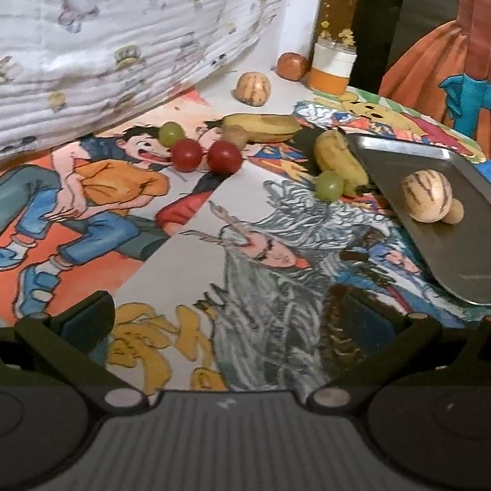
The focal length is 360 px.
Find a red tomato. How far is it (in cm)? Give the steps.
Location: (185, 152)
Endpoints: (184, 138), (189, 171)
Span in the image = √((189 - 184)² + (171 - 138)²) = 33 px
True span ≈ 3.0 cm
Depth = focal length · true span / span in the image = 360 · 3.0 / 33 = 32.7 cm
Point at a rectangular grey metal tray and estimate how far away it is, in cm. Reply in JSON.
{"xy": [488, 257], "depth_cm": 27.5}
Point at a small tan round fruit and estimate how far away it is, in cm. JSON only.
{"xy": [428, 190], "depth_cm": 28.5}
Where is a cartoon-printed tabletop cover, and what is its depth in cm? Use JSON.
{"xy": [12, 16], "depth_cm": 17.2}
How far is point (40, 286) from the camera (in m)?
0.174
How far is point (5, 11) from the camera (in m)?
0.166
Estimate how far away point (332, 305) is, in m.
0.199
